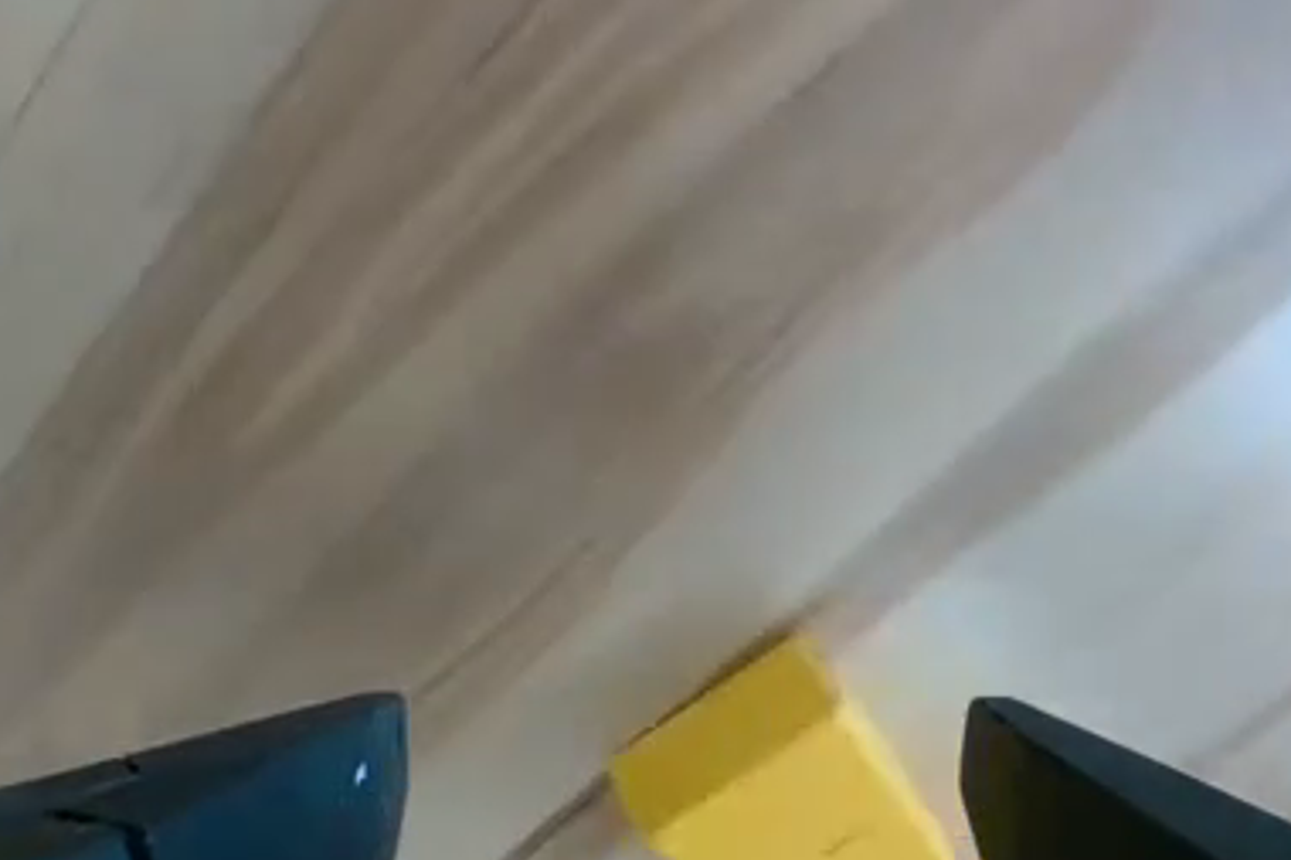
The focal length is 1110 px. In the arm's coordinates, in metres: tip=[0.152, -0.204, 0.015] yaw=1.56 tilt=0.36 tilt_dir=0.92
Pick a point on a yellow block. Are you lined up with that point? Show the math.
Yellow block: at (766, 790)
Going straight down, the gripper lands at: (598, 596)
Error right in the picture ≈ 0.017 m
Error up in the picture ≈ -0.023 m
Picture right, in the arm's axes = (cos(yaw), sin(yaw)) = (cos(1.56), sin(1.56)) = (0.011, 1.000)
Picture up, in the arm's axes = (-sin(yaw), cos(yaw)) = (-1.000, 0.011)
Move = error right × picture right + error up × picture up = 0.017 × (0.011, 1.000) + (-0.023) × (-1.000, 0.011) = (0.023, 0.017) m
Goal = tip + move = (0.152, -0.204) + (0.023, 0.017) = (0.175, -0.187) m
Length of the move = √(0.023² + 0.017²) = 0.029 m
Lined up (within 0.02 m)? 0.029 ≥ 0.02, so no
